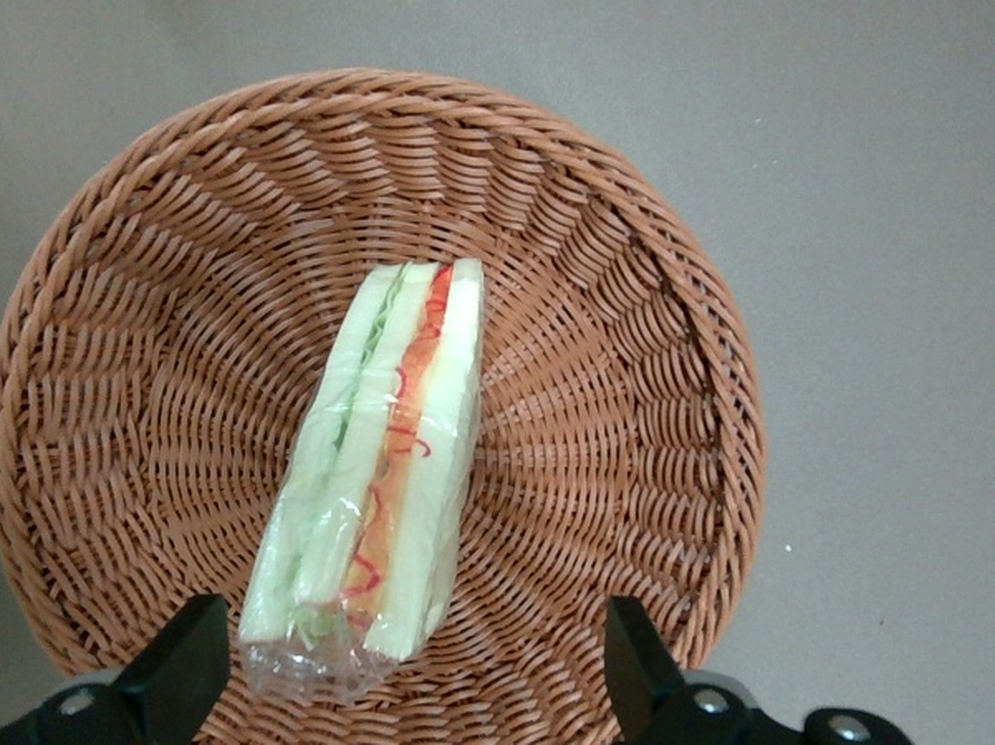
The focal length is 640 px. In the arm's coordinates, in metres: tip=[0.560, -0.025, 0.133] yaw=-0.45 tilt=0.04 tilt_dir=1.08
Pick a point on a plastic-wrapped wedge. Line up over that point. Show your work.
Plastic-wrapped wedge: pixel (388, 490)
Spot straight below the gripper: (425, 583)
Error right in the picture: about -0.011 m
Error up in the picture: about 0.023 m
Picture right, in the arm's axes = (cos(yaw), sin(yaw)) = (cos(-0.45), sin(-0.45)) = (0.900, -0.435)
Picture up, in the arm's axes = (-sin(yaw), cos(yaw)) = (0.435, 0.900)
Move = error right * picture right + error up * picture up = -0.011 * (0.900, -0.435) + 0.023 * (0.435, 0.900) = (0.000, 0.025) m
New position = tip + move = (0.560, -0.025) + (0.000, 0.025) = (0.560, 0.000) m
Distance to move = sqrt(0.000^2 + 0.025^2) = 0.025 m
Lined up before moving (within 0.02 m)? 0.025 >= 0.02, so no
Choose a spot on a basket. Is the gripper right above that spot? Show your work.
Basket: pixel (629, 325)
Spot straight below the gripper: (425, 583)
Error right in the picture: about 0.079 m
Error up in the picture: about 0.069 m
Picture right, in the arm's axes = (cos(yaw), sin(yaw)) = (cos(-0.45), sin(-0.45)) = (0.900, -0.435)
Picture up, in the arm's axes = (-sin(yaw), cos(yaw)) = (0.435, 0.900)
Move = error right * picture right + error up * picture up = 0.079 * (0.900, -0.435) + 0.069 * (0.435, 0.900) = (0.101, 0.028) m
New position = tip + move = (0.560, -0.025) + (0.101, 0.028) = (0.661, 0.003) m
Distance to move = sqrt(0.101^2 + 0.028^2) = 0.105 m
Lined up (within 0.02 m)? 0.105 >= 0.02, so no
